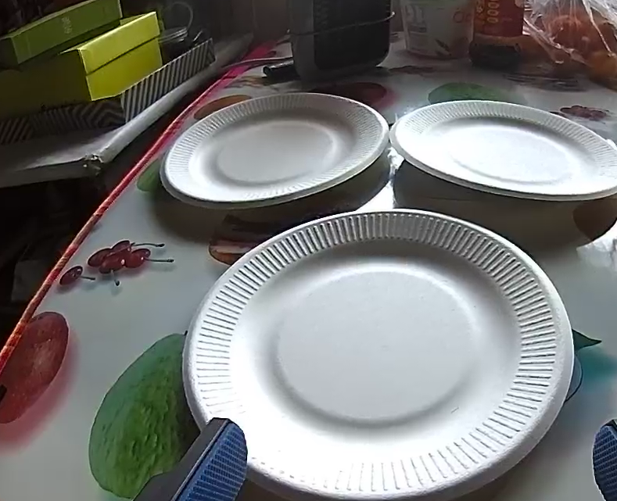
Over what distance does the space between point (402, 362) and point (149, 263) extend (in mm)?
174

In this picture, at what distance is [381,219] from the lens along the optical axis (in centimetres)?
27.3

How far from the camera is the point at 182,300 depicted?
0.26 m

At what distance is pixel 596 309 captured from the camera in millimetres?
208

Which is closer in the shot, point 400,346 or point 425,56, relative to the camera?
point 400,346

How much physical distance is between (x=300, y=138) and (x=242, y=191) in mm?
85

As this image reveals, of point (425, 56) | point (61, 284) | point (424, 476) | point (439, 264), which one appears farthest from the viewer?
point (425, 56)

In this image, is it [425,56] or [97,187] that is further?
[425,56]

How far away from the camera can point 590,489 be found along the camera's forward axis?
0.14 metres

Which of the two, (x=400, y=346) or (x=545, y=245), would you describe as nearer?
(x=400, y=346)

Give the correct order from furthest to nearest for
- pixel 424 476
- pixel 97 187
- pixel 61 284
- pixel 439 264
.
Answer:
pixel 97 187 > pixel 61 284 > pixel 439 264 > pixel 424 476

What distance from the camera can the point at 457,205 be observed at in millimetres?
294

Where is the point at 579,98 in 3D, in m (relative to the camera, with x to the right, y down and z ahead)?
(0.271, -0.166, 0.425)

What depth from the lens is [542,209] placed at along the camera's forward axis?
0.908 feet

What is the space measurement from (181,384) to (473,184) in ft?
0.63

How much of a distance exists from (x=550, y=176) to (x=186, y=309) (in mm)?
250

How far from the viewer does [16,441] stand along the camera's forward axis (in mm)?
204

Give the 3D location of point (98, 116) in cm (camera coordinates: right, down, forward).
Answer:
(-26.0, -16.2, 53.0)

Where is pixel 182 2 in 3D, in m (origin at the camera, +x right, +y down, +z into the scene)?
(-0.216, -0.388, 0.674)

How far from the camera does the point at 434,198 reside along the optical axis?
302 millimetres

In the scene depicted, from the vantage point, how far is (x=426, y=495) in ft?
0.47

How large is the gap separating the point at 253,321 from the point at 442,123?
0.755 feet

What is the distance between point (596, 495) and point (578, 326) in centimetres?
8.9
